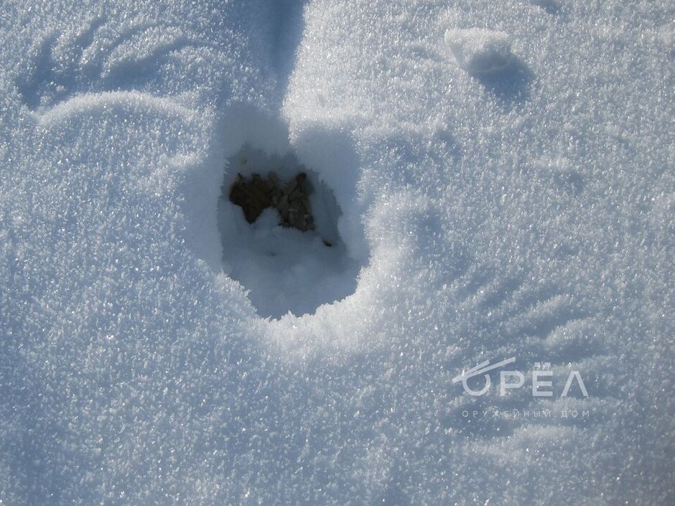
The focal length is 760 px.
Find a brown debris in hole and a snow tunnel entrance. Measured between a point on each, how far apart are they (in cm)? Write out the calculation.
Brown debris in hole: at (273, 199), depth ≈ 75.6 cm
Snow tunnel entrance: at (281, 234), depth ≈ 75.2 cm
Difference in the image plane ≈ 3.6 cm
Depth difference = 75.6 − 75.2 = 0.4 cm
Straight-line distance = √(difference in the image plane² + depth difference²) = √(3.6² + 0.4²) = 3.6 cm
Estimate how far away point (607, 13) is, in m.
0.745
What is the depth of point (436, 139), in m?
0.705
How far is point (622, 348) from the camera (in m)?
0.669
